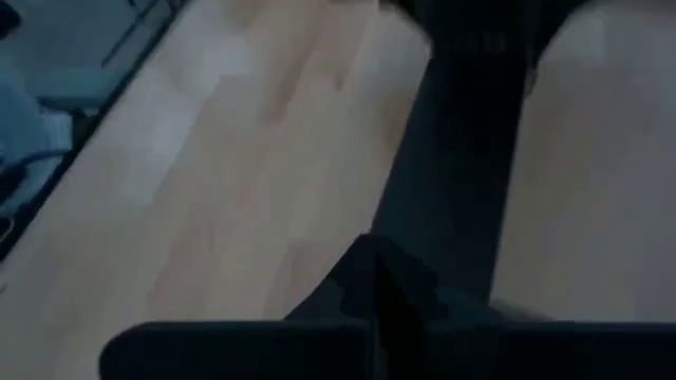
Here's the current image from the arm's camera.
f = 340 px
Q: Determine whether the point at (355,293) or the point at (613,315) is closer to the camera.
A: point at (355,293)
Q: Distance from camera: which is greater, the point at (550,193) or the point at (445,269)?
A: point at (550,193)
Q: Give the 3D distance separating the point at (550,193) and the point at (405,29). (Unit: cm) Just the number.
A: 18.2
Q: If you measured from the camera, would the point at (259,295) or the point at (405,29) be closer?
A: point at (259,295)
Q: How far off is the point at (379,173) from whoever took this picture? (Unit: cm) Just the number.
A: 21.7
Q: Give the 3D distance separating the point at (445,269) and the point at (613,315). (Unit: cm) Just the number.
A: 10.5
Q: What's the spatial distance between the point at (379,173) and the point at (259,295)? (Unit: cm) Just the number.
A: 10.3
